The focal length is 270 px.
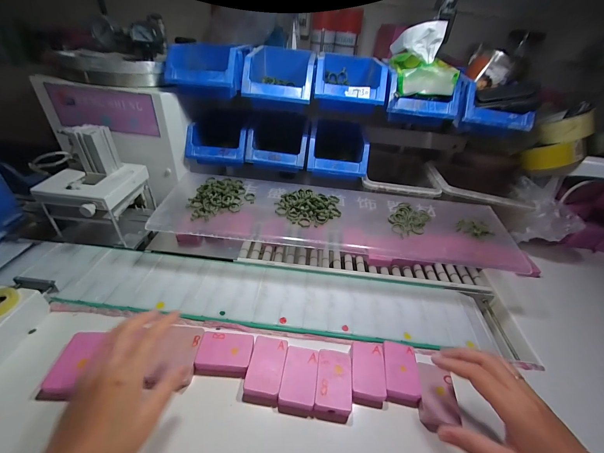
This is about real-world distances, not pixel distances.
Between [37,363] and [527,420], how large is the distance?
57.8 cm

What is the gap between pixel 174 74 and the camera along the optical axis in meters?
0.467

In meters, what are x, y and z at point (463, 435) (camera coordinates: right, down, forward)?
(0.152, 0.196, 0.252)

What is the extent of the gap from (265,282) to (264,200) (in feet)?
0.482

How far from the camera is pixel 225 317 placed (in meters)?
0.407

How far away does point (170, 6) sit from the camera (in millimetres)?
731

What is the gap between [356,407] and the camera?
1.097ft

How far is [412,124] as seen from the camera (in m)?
0.644

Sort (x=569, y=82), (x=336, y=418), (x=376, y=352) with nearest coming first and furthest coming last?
(x=336, y=418)
(x=376, y=352)
(x=569, y=82)

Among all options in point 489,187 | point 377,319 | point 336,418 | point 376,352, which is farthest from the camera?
point 489,187

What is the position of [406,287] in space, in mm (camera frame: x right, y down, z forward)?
(187, 109, 483)

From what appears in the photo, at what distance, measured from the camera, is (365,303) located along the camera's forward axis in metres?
0.449

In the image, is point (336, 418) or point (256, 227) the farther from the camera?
point (256, 227)

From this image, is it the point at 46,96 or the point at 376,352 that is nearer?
the point at 376,352

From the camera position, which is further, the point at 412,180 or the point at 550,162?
the point at 412,180

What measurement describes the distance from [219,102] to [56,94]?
296 mm

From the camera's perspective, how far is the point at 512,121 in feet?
1.524

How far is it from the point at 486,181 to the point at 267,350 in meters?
0.623

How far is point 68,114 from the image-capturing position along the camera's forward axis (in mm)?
517

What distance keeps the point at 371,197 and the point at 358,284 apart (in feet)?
0.570

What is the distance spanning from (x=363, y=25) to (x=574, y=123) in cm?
55.0

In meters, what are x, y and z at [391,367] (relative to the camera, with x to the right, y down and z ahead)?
(0.120, 0.188, 0.359)

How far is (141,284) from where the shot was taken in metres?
0.438
